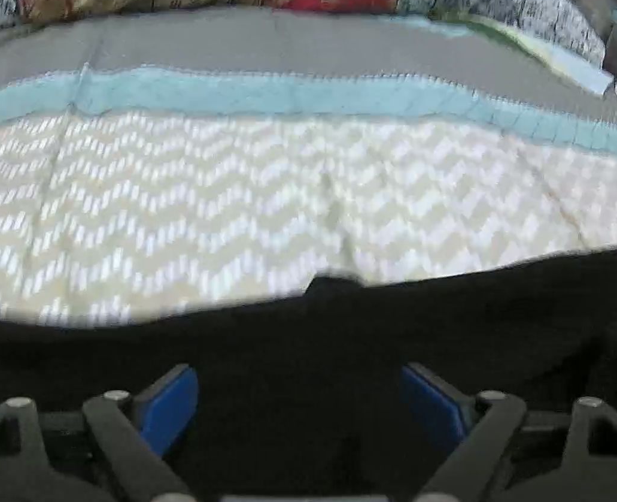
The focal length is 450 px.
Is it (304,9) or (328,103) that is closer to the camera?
(328,103)

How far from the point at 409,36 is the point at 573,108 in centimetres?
27.3

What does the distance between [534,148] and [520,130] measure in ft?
0.115

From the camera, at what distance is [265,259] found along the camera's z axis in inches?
10.84

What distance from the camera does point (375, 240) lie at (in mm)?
300

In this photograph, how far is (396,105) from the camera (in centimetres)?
43.9

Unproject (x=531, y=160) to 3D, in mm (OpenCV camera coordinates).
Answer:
(230, -95, 412)

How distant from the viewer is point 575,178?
16.11 inches

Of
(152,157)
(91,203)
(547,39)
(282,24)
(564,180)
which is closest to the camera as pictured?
(91,203)

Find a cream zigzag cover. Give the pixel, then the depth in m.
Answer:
(204, 217), 0.292 m

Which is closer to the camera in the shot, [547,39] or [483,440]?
[483,440]

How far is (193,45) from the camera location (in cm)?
48.0

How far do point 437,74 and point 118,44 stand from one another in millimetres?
397

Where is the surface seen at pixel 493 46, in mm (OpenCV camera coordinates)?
(315, -351, 656)

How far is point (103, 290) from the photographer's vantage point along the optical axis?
0.764 feet

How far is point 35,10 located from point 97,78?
0.222 meters

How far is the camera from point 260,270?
26.8cm

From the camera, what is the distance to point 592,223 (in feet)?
1.164
